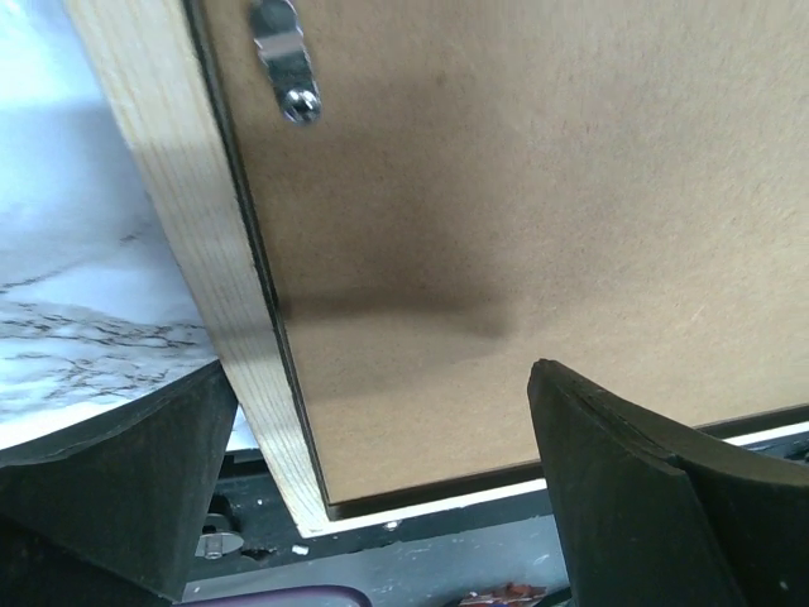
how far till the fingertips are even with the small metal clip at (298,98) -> Approximately 16 millimetres.
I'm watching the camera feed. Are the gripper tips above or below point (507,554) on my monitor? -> Above.
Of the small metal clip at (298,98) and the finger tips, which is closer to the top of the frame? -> The small metal clip at (298,98).
